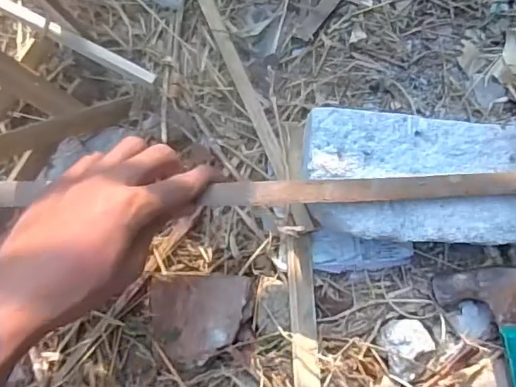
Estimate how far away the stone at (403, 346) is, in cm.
44.1
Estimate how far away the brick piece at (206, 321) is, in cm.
43.2
